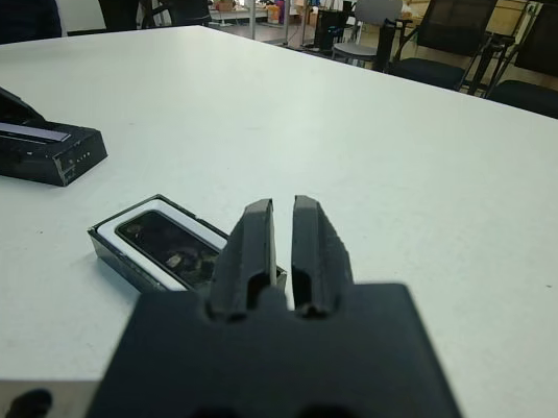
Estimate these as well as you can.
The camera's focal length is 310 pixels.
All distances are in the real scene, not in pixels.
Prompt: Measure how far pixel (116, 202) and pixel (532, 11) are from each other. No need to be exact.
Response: I get 122 inches.

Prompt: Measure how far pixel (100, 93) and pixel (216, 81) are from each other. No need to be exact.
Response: I get 6 inches.

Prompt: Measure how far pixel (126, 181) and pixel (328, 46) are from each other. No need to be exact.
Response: I get 166 inches.

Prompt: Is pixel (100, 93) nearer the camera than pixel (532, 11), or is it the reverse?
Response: Pretty sure it's pixel (100, 93).

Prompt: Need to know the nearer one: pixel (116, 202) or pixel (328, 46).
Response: Should be pixel (116, 202).

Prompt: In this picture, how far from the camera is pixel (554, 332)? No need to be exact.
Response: 7 inches or so.

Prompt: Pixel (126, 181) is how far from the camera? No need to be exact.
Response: Maybe 10 inches.

